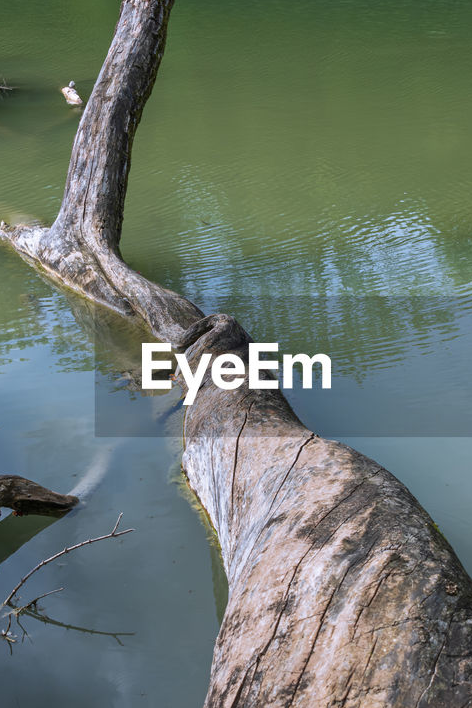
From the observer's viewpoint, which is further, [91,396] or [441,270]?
[441,270]

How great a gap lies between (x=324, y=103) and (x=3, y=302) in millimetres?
5404

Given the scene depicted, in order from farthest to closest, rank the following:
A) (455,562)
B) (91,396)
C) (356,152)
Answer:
1. (356,152)
2. (91,396)
3. (455,562)

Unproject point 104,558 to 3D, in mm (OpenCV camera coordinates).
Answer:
(-410, 637, 3114)

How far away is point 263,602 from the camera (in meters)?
2.26

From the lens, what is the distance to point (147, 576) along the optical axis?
3.02 m

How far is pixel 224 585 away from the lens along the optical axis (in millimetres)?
2976

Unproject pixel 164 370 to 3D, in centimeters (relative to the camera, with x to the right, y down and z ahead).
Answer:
(-33, 8, 460)

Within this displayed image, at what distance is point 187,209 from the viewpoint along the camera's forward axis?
22.7ft

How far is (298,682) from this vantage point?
6.43ft

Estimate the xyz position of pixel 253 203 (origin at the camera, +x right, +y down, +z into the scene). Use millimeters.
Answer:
(122, -1052, 7043)

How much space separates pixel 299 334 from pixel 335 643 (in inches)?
119

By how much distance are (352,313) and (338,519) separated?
2.78 metres

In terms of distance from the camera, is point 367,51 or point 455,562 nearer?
point 455,562

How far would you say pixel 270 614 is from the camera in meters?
2.21

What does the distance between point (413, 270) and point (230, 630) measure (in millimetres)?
3816

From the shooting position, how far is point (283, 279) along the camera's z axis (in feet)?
18.6

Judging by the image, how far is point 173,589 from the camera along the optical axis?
296 centimetres

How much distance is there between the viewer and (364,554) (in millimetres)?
2307

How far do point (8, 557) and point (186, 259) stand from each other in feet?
10.3

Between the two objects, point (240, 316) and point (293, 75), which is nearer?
point (240, 316)

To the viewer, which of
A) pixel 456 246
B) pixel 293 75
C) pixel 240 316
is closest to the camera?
pixel 240 316

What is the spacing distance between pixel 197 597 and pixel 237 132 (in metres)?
6.51
